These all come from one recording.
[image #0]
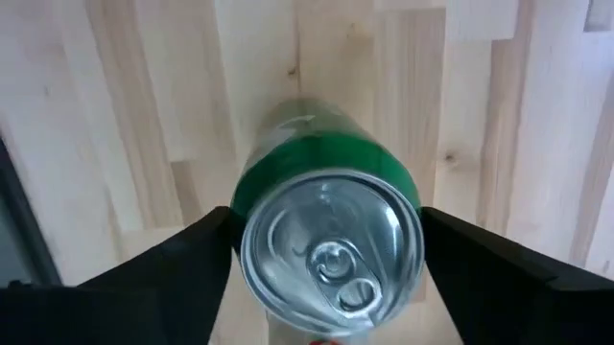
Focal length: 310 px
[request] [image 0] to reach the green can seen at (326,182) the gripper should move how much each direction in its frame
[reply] Left by 0.5 centimetres, then up by 2.2 centimetres, then back by 1.7 centimetres.
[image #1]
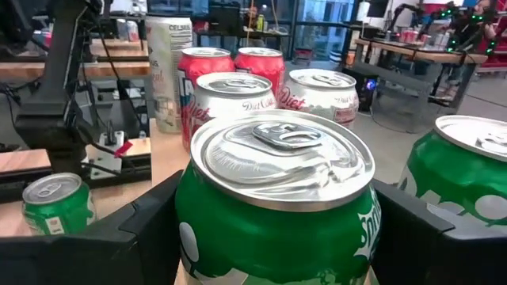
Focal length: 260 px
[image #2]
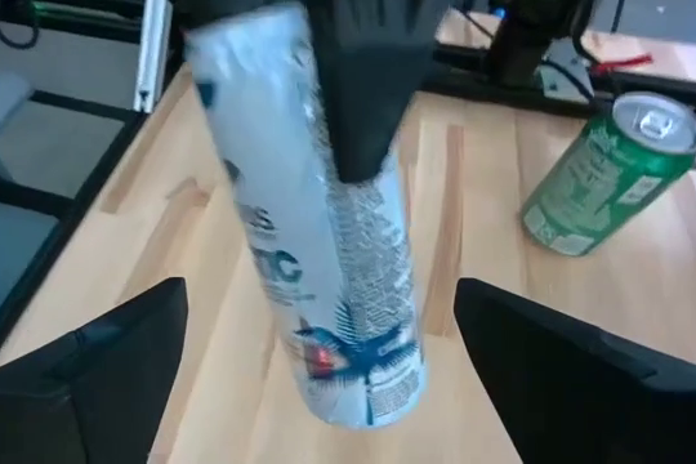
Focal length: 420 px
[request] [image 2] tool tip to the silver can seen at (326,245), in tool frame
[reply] Left by 0.0 centimetres, then up by 0.5 centimetres, then forward by 2.2 centimetres.
